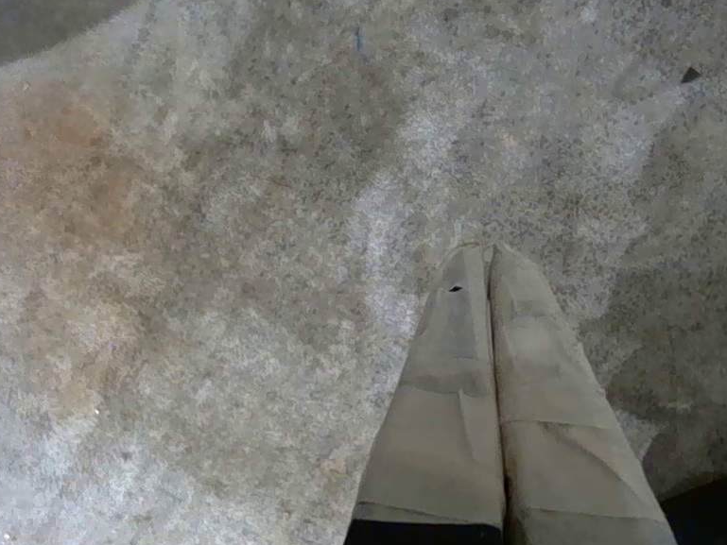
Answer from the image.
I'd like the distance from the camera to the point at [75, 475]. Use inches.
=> Approx. 23.1 in.
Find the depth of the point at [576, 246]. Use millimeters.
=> Approx. 476 mm.
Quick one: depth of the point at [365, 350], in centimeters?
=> Approx. 51.9 cm.
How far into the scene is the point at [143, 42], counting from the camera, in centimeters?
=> Approx. 49.8 cm.
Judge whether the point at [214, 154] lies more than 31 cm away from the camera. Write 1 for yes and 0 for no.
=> 1
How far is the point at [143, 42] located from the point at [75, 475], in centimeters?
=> Approx. 38.7 cm.
